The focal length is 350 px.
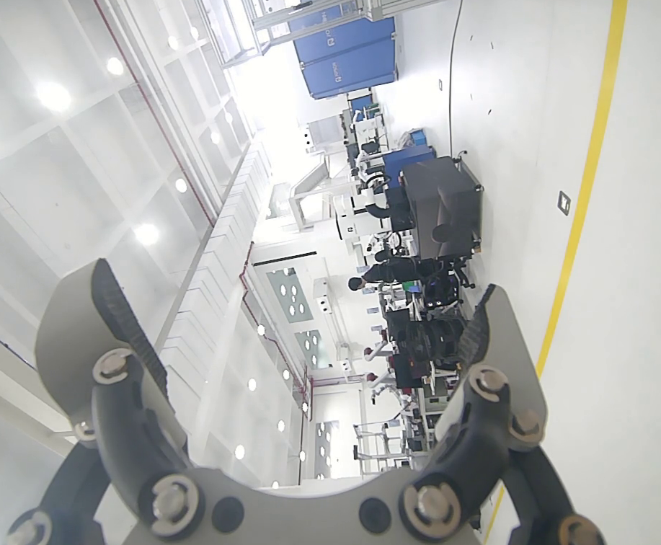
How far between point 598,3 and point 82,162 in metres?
5.332

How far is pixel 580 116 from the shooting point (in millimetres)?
1491

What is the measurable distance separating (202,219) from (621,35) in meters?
6.497

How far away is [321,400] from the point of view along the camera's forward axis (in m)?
8.082

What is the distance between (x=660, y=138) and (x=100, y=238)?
548.5cm

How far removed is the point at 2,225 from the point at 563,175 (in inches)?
193.88

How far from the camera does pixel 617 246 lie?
1397 mm

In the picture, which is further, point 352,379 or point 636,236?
point 352,379

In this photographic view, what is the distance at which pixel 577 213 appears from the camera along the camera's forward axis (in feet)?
5.501

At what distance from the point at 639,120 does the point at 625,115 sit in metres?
0.089

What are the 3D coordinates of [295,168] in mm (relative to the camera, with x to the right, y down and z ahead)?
(-743, -2235, 7360)

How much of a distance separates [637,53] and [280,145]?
7014 mm

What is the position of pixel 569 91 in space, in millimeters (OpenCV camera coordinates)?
(1068, -804, 1535)

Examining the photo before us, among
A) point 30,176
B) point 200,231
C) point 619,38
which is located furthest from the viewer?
point 200,231

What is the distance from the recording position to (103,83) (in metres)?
4.813

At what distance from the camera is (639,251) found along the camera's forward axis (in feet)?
4.124

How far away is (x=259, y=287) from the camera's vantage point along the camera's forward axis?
7.049 meters

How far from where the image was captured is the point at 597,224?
4.980ft

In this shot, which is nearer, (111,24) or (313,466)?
(111,24)

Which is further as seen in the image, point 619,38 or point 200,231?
point 200,231

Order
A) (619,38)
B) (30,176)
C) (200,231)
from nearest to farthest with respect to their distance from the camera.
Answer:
1. (619,38)
2. (30,176)
3. (200,231)

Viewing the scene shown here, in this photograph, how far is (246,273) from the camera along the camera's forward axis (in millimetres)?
6941

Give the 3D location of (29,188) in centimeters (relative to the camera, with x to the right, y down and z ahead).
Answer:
(-345.6, -96.6, 361.2)
